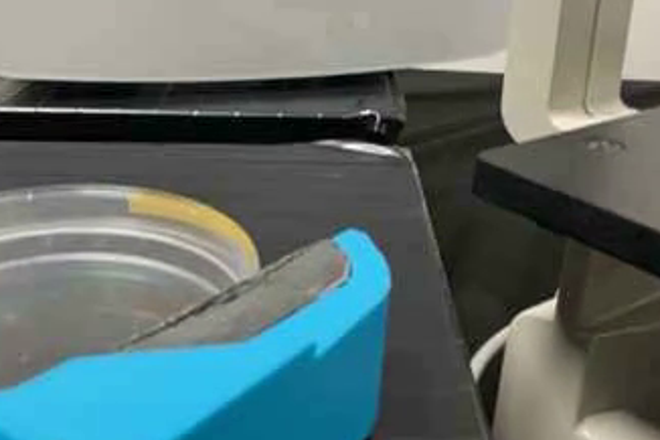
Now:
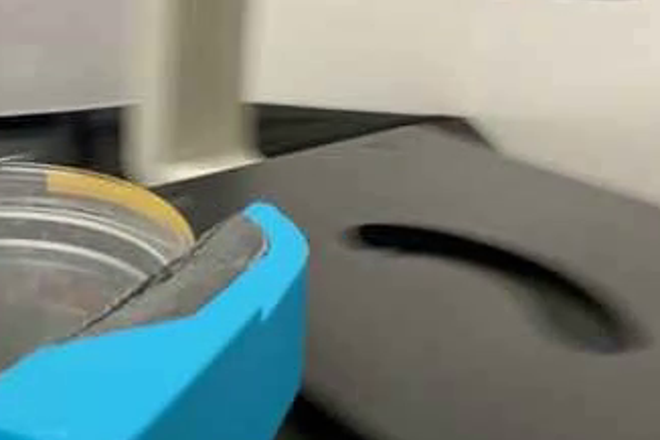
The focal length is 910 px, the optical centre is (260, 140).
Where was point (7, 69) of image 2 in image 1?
[340, 32]
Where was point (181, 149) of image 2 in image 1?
[555, 99]
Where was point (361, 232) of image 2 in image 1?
out of view
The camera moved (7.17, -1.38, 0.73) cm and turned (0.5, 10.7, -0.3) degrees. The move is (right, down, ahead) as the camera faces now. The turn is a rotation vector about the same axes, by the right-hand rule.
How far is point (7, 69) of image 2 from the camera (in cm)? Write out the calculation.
In image 1: (340, 32)
Lens distortion: small
With the camera's turn undone = (340, 32) rotated by (-0.5, -10.7, 0.3) degrees = (170, 40)
Parallax in x = 170 − 7 = 163 px
Pixels from centre = 170 − 260 = -90 px
Depth = (focal length × move right − pixels from centre × move ahead) ÷ parallax = (910 × 7.17 − (-90) × 0.73) ÷ 163 = (6524.7 − (-65.7)) ÷ 163 = 6590.4 ÷ 163 = 40.4 cm
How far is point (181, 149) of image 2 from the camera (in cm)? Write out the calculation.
In image 1: (555, 99)
Lens distortion: small
With the camera's turn undone = (555, 99) rotated by (-0.5, -10.7, 0.3) degrees = (376, 110)
Parallax in x = 376 − 181 = 195 px
Pixels from centre = 376 − 260 = 116 px
Depth = (focal length × move right − pixels from centre × move ahead) ÷ parallax = (910 × 7.17 − 116 × 0.73) ÷ 195 = (6524.7 − 84.68) ÷ 195 = 6440.02 ÷ 195 = 33.0 cm
